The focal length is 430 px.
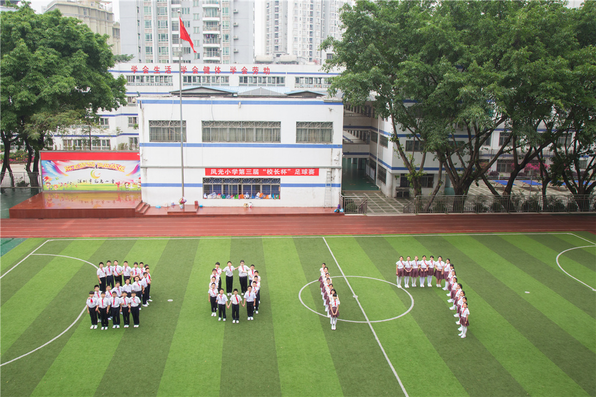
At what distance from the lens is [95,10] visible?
7169cm

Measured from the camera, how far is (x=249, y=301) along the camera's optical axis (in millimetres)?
13578

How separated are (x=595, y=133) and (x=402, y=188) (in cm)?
1246

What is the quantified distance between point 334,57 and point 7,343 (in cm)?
2113

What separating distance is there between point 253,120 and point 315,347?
16525mm

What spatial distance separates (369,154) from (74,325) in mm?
28382

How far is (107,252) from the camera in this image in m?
19.0

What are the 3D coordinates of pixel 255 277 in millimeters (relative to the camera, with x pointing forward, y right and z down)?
(14086, -1410, 2600)

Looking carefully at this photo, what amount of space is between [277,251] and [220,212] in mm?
6992

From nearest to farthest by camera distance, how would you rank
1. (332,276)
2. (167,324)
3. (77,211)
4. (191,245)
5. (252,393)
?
(252,393)
(167,324)
(332,276)
(191,245)
(77,211)

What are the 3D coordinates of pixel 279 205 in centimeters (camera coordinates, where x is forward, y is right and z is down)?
(2681, -115, 46)

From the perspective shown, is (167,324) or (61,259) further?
(61,259)

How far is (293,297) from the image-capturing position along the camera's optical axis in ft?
49.9

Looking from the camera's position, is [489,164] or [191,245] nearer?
[191,245]

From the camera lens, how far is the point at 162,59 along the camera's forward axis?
216 feet

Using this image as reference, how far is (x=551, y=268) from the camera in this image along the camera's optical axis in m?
18.2

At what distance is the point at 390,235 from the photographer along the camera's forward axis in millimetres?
22188

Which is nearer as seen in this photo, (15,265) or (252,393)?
(252,393)

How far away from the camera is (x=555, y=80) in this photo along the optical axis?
20500 mm

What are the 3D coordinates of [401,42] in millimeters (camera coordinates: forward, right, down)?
(23672, 5755, -8624)

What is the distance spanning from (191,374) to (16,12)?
88.2ft

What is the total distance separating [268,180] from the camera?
1044 inches

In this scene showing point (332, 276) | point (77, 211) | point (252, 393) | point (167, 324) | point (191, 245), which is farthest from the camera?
point (77, 211)
